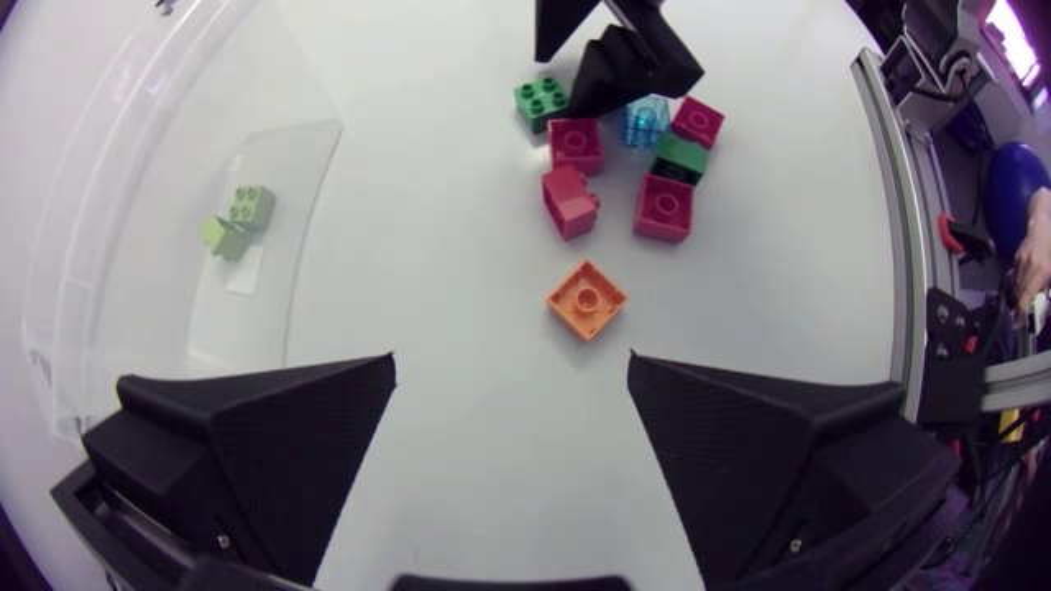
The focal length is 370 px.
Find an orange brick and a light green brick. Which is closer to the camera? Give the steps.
Orange brick: pixel (585, 302), depth: about 19.9 cm
Light green brick: pixel (235, 240), depth: about 23.2 cm
Compare the depths: 19.9 < 23.2
Closer to the camera: orange brick
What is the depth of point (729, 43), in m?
0.258
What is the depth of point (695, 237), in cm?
21.4
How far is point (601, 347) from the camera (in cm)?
20.4
